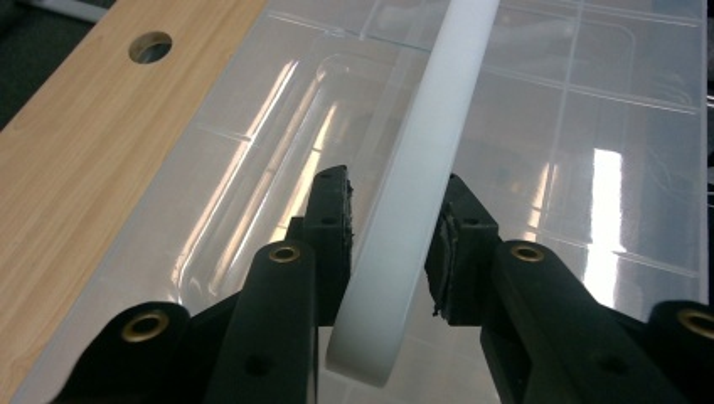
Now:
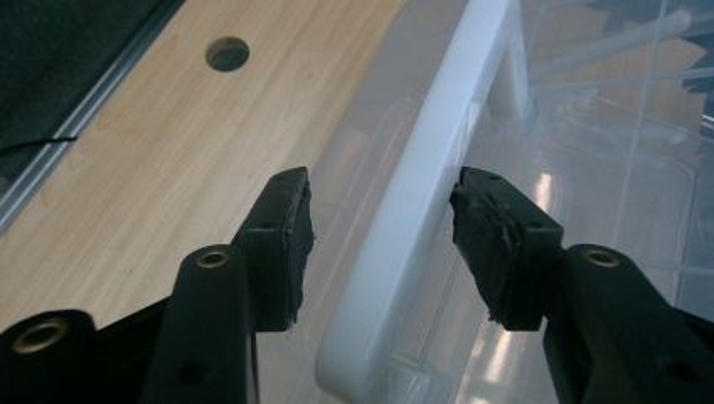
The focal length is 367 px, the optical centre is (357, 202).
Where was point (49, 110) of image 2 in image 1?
hidden
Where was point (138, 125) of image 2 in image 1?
[57, 121]
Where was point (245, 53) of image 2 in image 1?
[168, 45]
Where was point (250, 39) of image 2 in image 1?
[173, 31]
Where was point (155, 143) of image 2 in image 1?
[72, 137]
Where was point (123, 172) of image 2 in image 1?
[37, 167]
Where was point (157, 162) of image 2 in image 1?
[72, 154]
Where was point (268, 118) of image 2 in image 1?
[187, 101]
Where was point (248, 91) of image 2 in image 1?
[168, 79]
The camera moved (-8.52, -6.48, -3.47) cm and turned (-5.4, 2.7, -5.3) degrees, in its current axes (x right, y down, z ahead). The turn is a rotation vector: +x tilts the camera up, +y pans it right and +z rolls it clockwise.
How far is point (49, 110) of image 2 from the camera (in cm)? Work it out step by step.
Match in image 1: hidden, so can't triangulate
Estimated depth ~ 111.9 cm
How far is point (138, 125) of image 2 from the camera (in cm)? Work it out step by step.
Match in image 1: (57, 121)
Lens distortion: small
Without the rotation = (57, 121) rotated by (5.4, -2.7, 5.3) degrees = (28, 49)
Shift in x = 28 - 138 = -110 px
Pixels from centre = 28 - 357 = -329 px
Depth = (focal length * move right - pixels from centre * move ahead) / shift = (367 * (-8.52) - (-329) * (-3.47)) / (-110) = (-3126.84 - 1141.63) / (-110) = -4268.47 / (-110) = 38.8 cm
